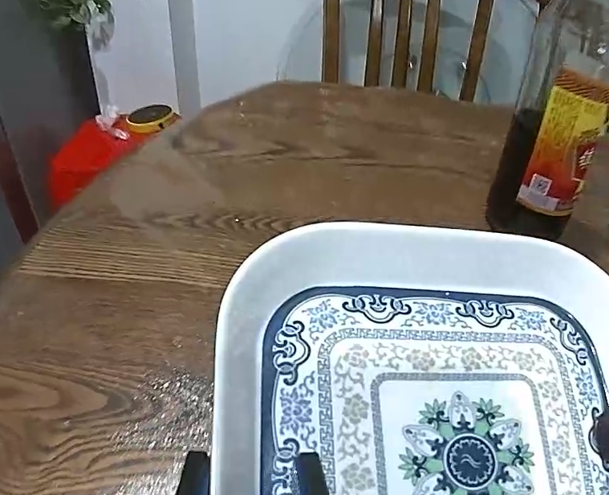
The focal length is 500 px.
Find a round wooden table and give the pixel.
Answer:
(115, 331)

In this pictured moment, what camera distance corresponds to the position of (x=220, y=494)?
0.100 metres

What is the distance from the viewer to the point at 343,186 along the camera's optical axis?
1.234 ft

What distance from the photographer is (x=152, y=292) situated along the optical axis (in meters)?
0.281

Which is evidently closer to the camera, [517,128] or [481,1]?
[517,128]

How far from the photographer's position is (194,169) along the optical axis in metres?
0.385

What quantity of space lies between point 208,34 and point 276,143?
3.370ft

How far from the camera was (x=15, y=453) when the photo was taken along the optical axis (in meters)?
0.195

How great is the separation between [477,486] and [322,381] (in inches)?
2.15

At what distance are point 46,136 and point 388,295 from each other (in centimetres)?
116.7

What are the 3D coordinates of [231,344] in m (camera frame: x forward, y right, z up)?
(0.129, -0.020, -0.026)

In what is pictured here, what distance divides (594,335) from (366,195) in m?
0.230

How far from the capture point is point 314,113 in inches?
18.60

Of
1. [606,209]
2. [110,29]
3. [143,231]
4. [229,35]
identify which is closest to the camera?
[143,231]

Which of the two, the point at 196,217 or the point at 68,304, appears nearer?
the point at 68,304

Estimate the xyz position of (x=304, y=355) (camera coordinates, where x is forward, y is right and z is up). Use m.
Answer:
(0.142, 0.000, -0.031)

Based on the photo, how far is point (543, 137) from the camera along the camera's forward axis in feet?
0.916

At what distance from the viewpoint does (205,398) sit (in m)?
0.229
